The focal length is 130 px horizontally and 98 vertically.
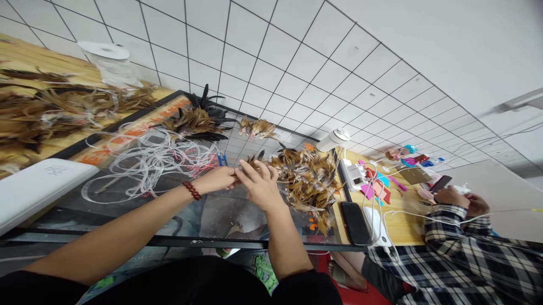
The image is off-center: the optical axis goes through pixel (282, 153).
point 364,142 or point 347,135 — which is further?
point 364,142

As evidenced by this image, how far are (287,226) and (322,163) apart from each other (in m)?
0.264

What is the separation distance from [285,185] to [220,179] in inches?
8.67

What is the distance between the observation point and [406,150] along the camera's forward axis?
74.0 cm

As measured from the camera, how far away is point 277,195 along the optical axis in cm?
31.7

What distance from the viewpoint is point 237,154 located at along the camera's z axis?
0.940 m

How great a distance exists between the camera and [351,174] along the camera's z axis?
24.37 inches

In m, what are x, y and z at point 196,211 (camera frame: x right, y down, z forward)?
(-0.314, 0.282, 0.489)

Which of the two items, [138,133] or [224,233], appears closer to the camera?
[138,133]

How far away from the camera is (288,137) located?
74.6cm

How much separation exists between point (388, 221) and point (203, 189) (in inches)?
29.92

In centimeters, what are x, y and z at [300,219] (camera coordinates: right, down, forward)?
(5.2, 25.5, 39.3)

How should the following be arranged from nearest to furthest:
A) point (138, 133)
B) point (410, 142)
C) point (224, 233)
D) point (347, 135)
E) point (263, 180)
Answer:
point (263, 180) → point (138, 133) → point (347, 135) → point (410, 142) → point (224, 233)

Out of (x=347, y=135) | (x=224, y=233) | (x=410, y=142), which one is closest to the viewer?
(x=347, y=135)

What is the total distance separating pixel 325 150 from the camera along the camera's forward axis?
0.670 meters

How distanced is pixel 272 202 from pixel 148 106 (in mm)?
519

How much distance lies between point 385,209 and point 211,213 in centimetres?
106.0

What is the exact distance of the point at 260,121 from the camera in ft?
1.787

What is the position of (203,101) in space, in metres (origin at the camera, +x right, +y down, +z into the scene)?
(-0.235, -0.208, 0.398)

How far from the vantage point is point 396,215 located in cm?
61.0

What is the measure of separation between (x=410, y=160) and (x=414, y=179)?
275 mm

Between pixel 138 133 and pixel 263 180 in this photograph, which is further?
pixel 138 133

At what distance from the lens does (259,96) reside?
54.1cm
